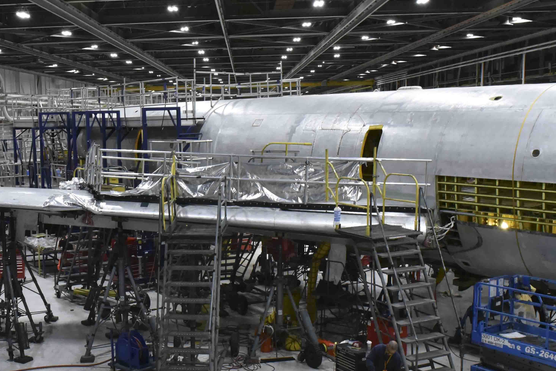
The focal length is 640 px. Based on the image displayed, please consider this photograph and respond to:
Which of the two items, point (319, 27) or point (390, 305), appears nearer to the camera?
point (390, 305)

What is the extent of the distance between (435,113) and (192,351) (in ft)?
25.5

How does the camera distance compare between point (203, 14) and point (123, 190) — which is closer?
point (123, 190)

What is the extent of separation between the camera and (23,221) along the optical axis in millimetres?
15256

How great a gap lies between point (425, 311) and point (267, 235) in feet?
13.3

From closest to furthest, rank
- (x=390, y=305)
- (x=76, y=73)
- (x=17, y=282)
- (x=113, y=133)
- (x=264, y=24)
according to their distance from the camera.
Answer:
1. (x=390, y=305)
2. (x=17, y=282)
3. (x=113, y=133)
4. (x=264, y=24)
5. (x=76, y=73)

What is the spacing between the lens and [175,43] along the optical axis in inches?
1314

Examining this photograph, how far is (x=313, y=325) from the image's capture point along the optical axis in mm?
16021

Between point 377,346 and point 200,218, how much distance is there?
5082mm

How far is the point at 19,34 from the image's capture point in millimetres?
29161

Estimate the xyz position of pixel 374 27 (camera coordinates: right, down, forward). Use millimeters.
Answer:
(3841, -6468, 28319)

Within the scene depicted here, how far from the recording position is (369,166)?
16.2m

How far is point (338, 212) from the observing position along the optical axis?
14.0 meters

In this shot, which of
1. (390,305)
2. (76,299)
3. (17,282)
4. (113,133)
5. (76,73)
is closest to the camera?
(390,305)

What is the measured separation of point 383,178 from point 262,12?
12.3 meters

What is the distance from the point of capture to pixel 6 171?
34.7 metres

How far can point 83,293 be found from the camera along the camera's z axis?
20.1 m

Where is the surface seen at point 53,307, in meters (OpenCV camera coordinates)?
(-6.95, 3.77, 19.08)

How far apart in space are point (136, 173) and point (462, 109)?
7605 millimetres

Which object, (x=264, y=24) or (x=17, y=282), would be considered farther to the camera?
(x=264, y=24)

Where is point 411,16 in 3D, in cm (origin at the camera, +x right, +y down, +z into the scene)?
(475, -612, 2529)

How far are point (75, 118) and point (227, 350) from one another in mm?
12864

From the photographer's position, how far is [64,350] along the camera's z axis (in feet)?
50.6
